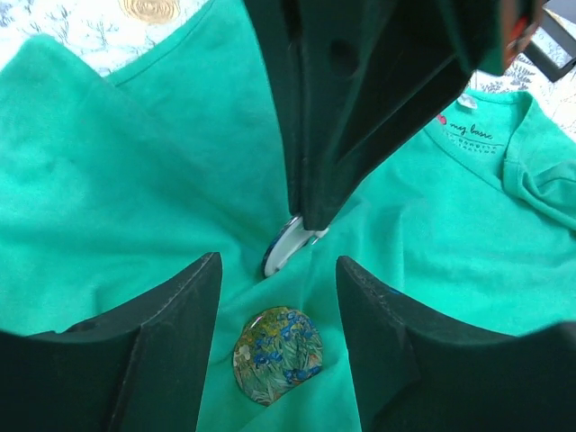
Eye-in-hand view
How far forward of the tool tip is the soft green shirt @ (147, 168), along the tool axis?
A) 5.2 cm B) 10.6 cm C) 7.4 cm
A)
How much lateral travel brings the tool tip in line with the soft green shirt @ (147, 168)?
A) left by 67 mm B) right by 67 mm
A)
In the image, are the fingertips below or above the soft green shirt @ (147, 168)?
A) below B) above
A)
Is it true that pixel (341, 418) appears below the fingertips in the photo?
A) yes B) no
A)
